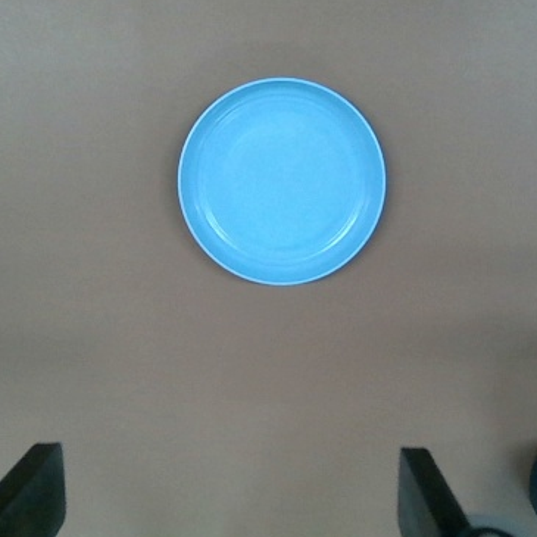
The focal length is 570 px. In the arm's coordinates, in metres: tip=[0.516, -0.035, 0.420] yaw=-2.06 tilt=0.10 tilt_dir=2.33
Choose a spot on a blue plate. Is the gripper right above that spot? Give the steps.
Blue plate: pixel (281, 164)
Where the gripper would land: (272, 227)
Gap right in the image ~ 0.009 m
Gap up in the image ~ 0.062 m
Image right, in the arm's axes = (cos(yaw), sin(yaw)) = (cos(-2.06), sin(-2.06)) = (-0.470, -0.883)
Image up, in the arm's axes = (-sin(yaw), cos(yaw)) = (0.883, -0.470)
Move = gap right * image right + gap up * image up = 0.009 * (-0.470, -0.883) + 0.062 * (0.883, -0.470) = (0.051, -0.037) m
New position = tip + move = (0.516, -0.035) + (0.051, -0.037) = (0.567, -0.072) m
Length of the move = sqrt(0.051**2 + (-0.037)**2) = 0.063 m
Lined up (within 0.02 m)? 0.063 >= 0.02, so no
